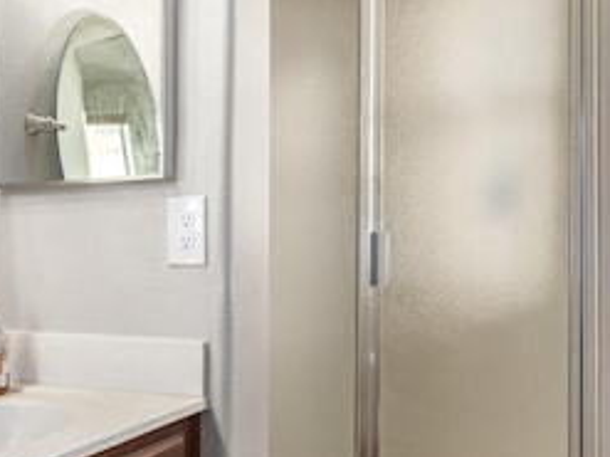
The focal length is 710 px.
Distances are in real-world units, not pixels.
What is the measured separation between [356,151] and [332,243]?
255 mm

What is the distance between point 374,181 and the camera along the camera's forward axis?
1.93 metres

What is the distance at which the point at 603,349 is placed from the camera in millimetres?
2196

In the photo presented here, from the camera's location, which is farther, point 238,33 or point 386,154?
point 386,154

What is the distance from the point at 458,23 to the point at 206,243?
116 cm

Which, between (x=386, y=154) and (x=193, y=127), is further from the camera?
(x=386, y=154)

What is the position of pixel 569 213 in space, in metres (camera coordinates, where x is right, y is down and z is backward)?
(0.81, -0.04, -2.24)

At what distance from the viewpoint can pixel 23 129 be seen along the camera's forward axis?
4.84 feet

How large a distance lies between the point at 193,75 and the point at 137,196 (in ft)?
0.86

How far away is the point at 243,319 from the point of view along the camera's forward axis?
136cm

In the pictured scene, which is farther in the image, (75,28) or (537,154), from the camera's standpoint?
(537,154)

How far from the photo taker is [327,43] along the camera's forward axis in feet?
6.22

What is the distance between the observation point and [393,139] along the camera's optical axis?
1.98 m

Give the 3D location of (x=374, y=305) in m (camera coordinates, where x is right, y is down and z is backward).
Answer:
(0.18, 0.21, -1.92)

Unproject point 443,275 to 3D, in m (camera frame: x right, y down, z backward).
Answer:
(0.39, 0.14, -2.04)

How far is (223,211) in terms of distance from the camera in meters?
1.32

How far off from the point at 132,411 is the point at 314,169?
0.89 metres

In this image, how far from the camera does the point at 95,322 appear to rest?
1399 millimetres

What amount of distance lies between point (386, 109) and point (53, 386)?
1.12 meters

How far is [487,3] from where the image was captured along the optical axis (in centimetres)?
214

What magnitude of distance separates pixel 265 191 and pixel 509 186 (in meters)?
0.95
